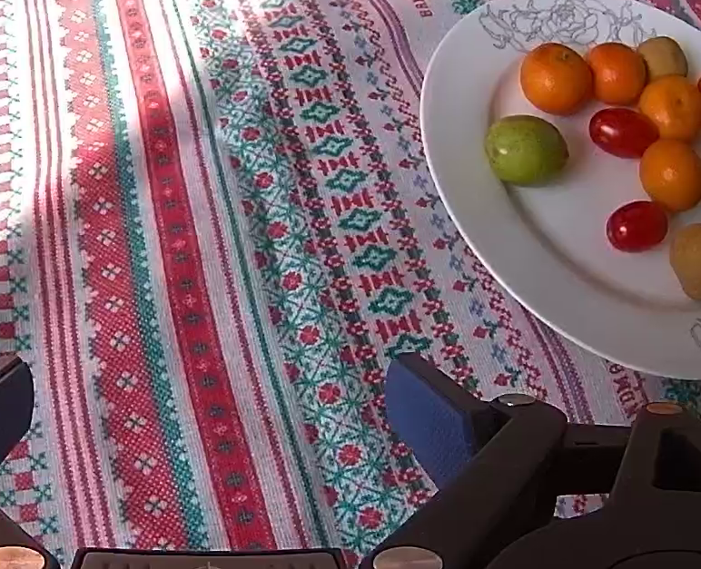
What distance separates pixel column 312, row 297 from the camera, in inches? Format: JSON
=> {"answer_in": 9.4}
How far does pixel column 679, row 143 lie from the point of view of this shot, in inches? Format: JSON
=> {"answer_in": 9.8}
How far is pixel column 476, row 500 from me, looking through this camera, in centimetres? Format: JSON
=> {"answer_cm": 8.0}
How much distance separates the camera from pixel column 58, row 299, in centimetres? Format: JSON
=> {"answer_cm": 23.0}
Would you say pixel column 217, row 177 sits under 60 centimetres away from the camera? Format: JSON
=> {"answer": true}
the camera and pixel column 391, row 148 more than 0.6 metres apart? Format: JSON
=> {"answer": false}
